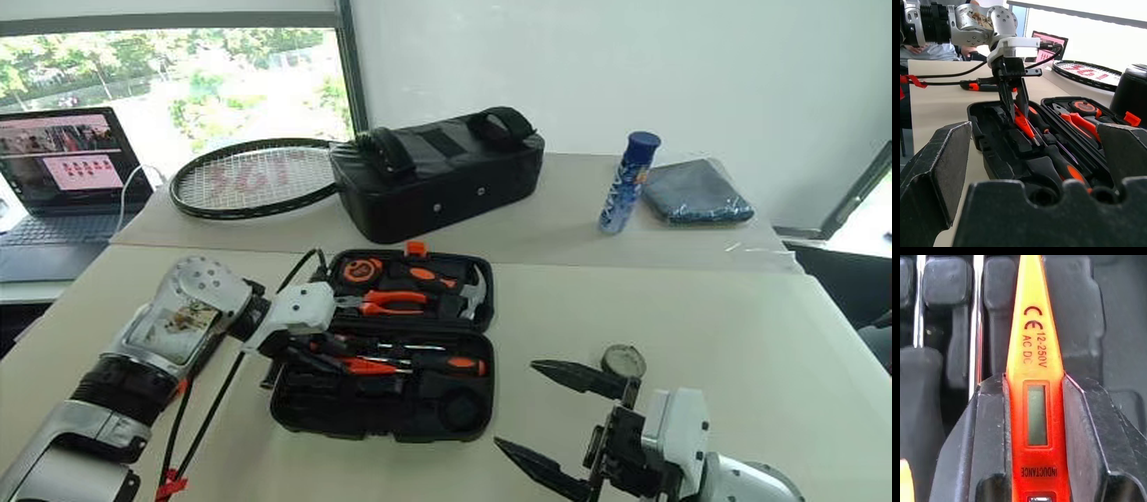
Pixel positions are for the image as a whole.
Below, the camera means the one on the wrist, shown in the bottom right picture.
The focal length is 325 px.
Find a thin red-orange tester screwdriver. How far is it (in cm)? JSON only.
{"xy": [1027, 332], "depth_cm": 10.0}
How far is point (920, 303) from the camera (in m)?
0.13
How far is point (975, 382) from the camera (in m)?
0.12
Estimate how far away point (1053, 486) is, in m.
0.09
